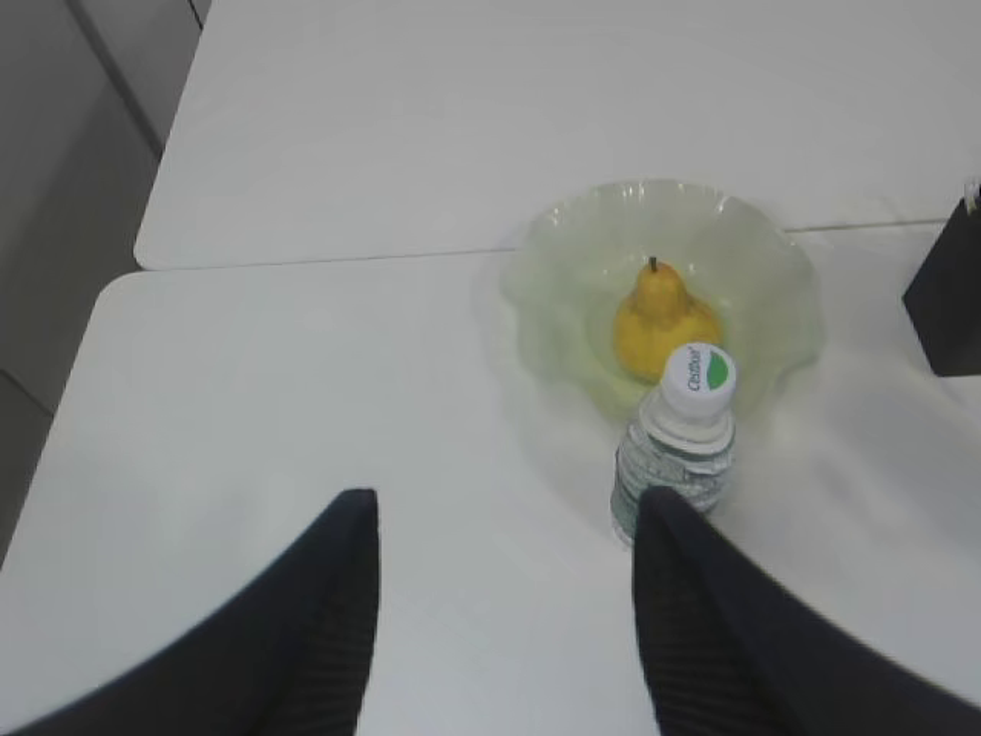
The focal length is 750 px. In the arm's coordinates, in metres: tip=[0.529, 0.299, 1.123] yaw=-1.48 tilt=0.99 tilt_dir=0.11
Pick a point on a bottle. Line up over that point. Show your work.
Bottle: pixel (678, 445)
Where the gripper would land: below the image
Gap right in the image ≈ 0.081 m
Gap up in the image ≈ 0.129 m
Image right, in the arm's axes = (cos(yaw), sin(yaw)) = (cos(-1.48), sin(-1.48)) = (0.091, -0.996)
Image up, in the arm's axes = (-sin(yaw), cos(yaw)) = (0.996, 0.091)
Move = gap right × image right + gap up × image up = 0.081 × (0.091, -0.996) + 0.129 × (0.996, 0.091) = (0.136, -0.069) m
Target = tip + move = (0.529, 0.299) + (0.136, -0.069) = (0.665, 0.230) m
Length of the move = √(0.136² + (-0.069)²) = 0.153 m
Lined up before moving (within 0.02 m)? 0.153 ≥ 0.02, so no
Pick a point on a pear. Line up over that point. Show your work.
Pear: pixel (662, 322)
Where the gripper would land: below the image
Gap right in the image ≈ 0.100 m
Gap up in the image ≈ 0.256 m
Image right, in the arm's axes = (cos(yaw), sin(yaw)) = (cos(-1.48), sin(-1.48)) = (0.091, -0.996)
Image up, in the arm's axes = (-sin(yaw), cos(yaw)) = (0.996, 0.091)
Move = gap right × image right + gap up × image up = 0.100 × (0.091, -0.996) + 0.256 × (0.996, 0.091) = (0.264, -0.076) m
Target = tip + move = (0.529, 0.299) + (0.264, -0.076) = (0.793, 0.223) m
Length of the move = √(0.264² + (-0.076)²) = 0.275 m
Lined up before moving (within 0.02 m)? 0.275 ≥ 0.02, so no
